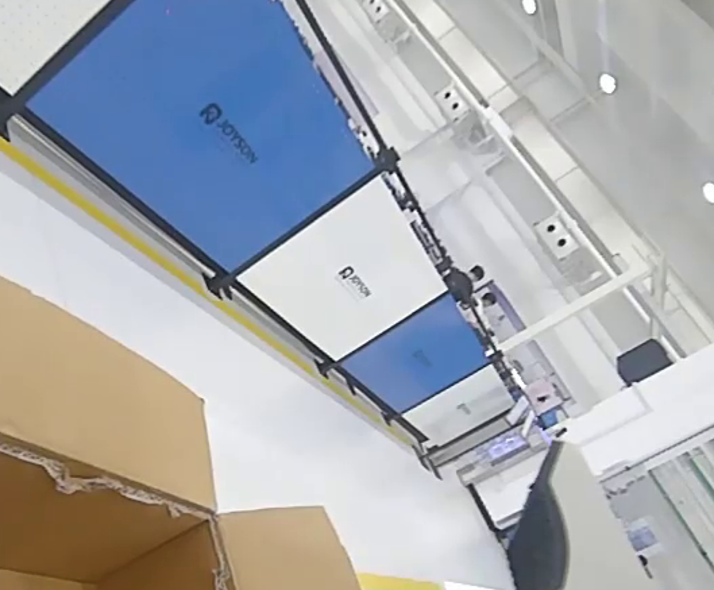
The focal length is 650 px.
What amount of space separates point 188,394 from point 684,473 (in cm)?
724.1

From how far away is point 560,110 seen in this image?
783.8 centimetres

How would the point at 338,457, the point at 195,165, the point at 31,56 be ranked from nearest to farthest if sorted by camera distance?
the point at 31,56 < the point at 195,165 < the point at 338,457

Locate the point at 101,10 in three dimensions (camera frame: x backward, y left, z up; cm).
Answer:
(-217.4, 83.7, 94.4)

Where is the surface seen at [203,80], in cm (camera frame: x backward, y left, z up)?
(-253.2, 58.1, 80.7)

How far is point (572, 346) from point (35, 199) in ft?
18.780

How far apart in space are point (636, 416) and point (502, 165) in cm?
299.5

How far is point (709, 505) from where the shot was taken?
6643mm

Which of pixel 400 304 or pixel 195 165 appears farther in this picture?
pixel 400 304

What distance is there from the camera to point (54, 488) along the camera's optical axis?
41.0 centimetres

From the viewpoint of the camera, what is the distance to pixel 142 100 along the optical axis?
8.097ft

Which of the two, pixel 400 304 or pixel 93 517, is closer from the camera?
pixel 93 517

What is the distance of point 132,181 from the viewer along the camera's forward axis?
268.3 cm

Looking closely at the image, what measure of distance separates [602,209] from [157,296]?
5.801 meters

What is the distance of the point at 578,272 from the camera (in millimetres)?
7084

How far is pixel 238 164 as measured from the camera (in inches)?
113.39

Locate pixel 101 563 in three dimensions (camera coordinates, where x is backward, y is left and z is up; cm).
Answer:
(-52.6, 22.7, -24.1)

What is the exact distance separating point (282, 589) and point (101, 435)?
219mm

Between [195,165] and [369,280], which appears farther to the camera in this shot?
[369,280]

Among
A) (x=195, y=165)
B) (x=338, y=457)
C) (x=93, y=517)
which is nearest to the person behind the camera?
(x=93, y=517)

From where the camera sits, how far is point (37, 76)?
2.202m

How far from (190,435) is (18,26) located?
2.030 meters

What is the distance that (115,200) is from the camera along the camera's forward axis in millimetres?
2763
